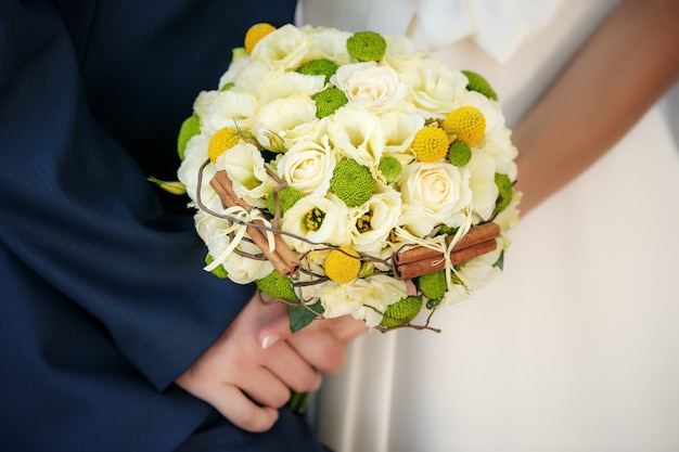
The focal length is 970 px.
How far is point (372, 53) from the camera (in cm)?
68.6
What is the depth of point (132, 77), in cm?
86.4
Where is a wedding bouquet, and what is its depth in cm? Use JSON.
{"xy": [350, 177], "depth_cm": 62.9}
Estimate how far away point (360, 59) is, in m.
0.690
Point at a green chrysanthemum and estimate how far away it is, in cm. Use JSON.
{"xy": [351, 182], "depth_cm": 62.7}
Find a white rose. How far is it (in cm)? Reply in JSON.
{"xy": [359, 297], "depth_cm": 67.7}
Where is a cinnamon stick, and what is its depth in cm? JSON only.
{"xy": [257, 234], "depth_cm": 65.6}
